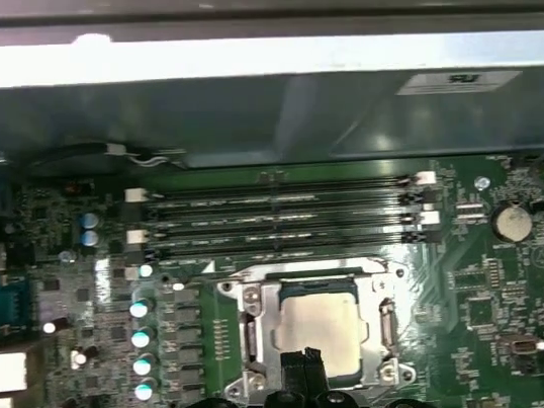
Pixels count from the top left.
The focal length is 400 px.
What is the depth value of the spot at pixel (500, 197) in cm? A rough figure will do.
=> 23 centimeters.
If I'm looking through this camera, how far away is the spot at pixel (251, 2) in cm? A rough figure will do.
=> 7 centimeters.
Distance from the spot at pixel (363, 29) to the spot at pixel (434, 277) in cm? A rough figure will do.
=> 18 centimeters.
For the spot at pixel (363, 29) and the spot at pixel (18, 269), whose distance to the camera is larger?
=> The spot at pixel (18, 269).
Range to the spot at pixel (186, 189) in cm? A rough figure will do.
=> 21 centimeters.
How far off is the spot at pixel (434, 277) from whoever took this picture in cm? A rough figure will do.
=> 22 centimeters.
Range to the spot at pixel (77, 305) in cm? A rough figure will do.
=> 21 centimeters.
